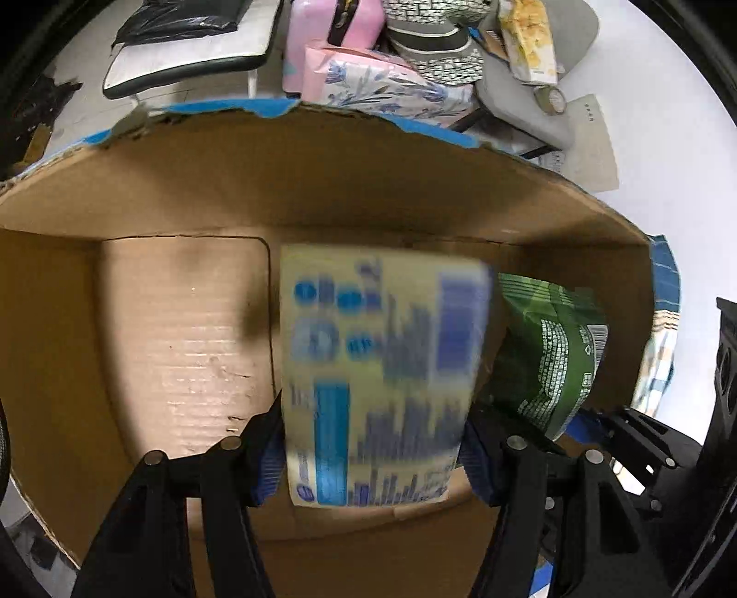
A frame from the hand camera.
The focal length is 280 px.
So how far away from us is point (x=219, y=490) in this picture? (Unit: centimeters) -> 5.2
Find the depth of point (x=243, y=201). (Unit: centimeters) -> 9.3
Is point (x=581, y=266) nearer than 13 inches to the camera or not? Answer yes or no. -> Yes
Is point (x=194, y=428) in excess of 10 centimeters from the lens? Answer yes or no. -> Yes
